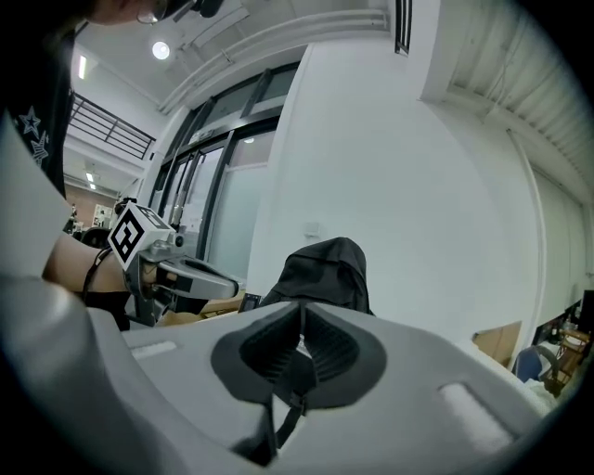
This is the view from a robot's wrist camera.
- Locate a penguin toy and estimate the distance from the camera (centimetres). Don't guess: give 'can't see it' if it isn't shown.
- can't see it
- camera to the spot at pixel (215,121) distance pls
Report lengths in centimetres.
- about 193 cm
